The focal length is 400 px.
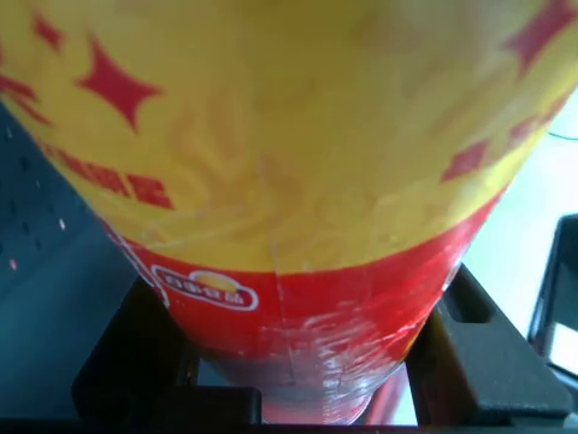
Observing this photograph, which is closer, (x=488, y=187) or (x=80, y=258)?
(x=488, y=187)

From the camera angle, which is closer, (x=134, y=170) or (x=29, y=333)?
(x=134, y=170)

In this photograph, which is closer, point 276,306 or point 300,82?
point 300,82

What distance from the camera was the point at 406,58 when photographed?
3.2 centimetres

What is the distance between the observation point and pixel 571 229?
0.485 meters

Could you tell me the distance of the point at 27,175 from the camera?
28.4 centimetres

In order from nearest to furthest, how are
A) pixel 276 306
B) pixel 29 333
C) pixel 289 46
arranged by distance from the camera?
pixel 289 46
pixel 276 306
pixel 29 333

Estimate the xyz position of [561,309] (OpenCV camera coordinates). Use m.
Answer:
(0.275, 0.093, 0.413)

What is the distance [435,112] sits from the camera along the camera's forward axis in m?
0.036

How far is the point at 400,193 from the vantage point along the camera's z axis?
0.140ft

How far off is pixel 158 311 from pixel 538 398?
72 mm

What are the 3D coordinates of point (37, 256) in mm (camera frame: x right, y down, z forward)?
(-209, 33, 314)

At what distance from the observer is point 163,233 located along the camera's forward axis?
48mm

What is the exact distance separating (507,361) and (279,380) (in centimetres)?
4.2

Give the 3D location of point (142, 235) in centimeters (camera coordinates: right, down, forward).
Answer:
(-1.9, 0.2, 5.0)

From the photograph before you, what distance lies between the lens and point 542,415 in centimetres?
6.4

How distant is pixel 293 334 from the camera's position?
64 mm

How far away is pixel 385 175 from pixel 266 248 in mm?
16

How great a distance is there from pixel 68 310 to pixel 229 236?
1.028 feet

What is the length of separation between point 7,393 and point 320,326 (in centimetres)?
29.5

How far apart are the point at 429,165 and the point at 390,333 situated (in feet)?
0.134

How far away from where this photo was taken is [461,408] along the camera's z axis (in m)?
0.070

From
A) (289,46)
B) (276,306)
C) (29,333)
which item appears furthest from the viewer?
(29,333)
